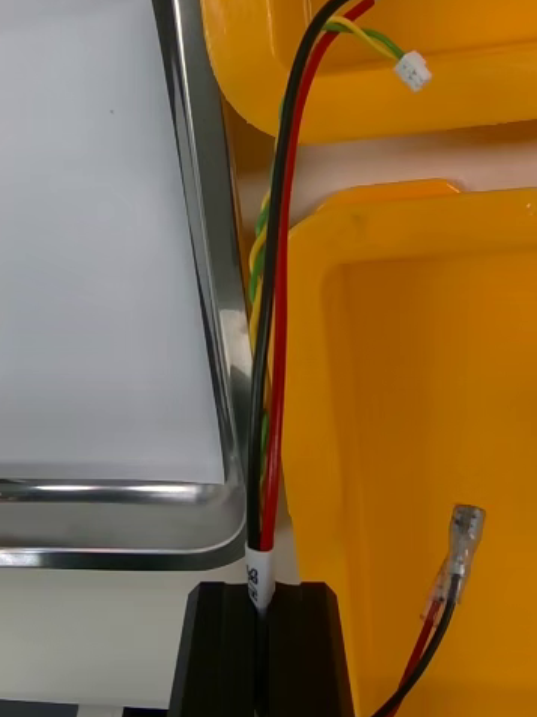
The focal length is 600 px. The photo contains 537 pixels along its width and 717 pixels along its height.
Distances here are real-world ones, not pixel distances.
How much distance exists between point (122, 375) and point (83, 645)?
17.0cm

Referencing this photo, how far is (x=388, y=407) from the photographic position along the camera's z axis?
0.244 m

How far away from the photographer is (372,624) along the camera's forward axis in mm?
295

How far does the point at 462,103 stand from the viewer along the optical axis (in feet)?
0.427

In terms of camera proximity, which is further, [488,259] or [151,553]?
[151,553]

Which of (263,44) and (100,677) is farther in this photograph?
(100,677)

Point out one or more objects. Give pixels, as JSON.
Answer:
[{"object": "clear terminal", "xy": [459, 546]}]

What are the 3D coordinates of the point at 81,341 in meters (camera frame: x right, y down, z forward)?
(-0.078, -0.007, 0.247)

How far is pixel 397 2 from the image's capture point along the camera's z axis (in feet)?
0.588

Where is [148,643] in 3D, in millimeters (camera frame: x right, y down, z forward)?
(-63, 149, 322)

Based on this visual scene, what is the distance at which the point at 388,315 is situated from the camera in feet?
0.743

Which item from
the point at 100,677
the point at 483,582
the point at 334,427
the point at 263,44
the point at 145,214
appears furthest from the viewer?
the point at 100,677

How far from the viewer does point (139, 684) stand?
33.7cm

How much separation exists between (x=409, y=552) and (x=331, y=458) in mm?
123

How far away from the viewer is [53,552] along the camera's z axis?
0.851 ft

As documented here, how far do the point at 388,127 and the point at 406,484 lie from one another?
16.6 centimetres

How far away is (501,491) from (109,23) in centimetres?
23.5

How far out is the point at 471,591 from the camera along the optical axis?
0.913 ft
